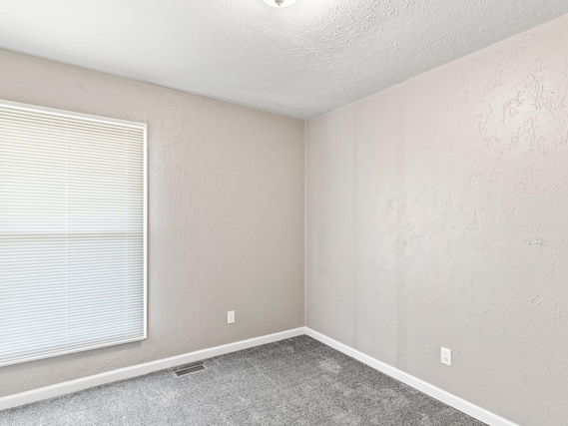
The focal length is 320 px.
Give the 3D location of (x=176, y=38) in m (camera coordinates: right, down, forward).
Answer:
(-0.68, -1.09, 2.00)

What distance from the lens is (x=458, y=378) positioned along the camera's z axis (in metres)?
2.27

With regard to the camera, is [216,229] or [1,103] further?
[216,229]

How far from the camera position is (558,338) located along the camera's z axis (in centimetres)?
184

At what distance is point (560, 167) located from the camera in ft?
6.09

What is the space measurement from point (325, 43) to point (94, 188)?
198cm

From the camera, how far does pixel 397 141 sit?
2.71 metres

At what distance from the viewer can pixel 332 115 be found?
334cm

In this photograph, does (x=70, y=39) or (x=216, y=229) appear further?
(x=216, y=229)

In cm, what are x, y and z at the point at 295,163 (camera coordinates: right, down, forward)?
(13, -56, 362)

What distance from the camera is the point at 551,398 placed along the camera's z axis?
6.10ft

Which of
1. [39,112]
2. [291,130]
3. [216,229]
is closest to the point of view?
[39,112]

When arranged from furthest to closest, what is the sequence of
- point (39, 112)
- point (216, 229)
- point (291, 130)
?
point (291, 130) > point (216, 229) > point (39, 112)

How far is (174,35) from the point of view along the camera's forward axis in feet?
6.45

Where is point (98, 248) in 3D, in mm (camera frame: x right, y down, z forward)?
(-1447, 280, 2466)

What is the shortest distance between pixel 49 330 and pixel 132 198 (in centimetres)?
112

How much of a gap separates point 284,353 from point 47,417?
74.0 inches

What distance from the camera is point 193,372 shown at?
2.69m

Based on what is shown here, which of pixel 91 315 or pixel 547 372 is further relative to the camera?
pixel 91 315

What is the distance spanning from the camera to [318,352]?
3.16 m

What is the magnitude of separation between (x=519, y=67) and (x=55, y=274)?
3358 millimetres

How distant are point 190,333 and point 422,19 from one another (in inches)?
114

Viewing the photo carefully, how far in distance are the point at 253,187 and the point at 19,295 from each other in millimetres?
2058
